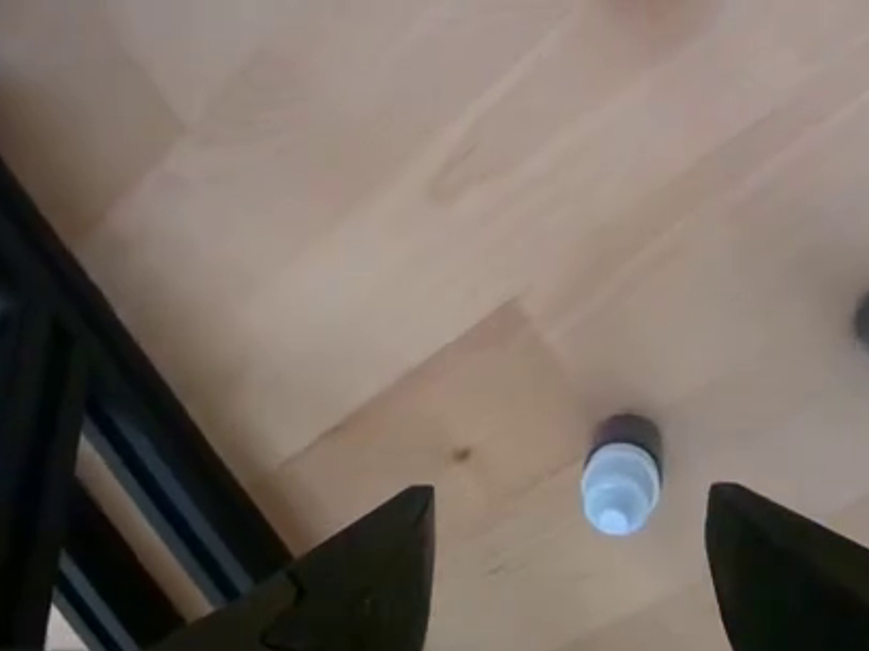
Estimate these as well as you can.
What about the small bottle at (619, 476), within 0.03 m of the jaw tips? No.
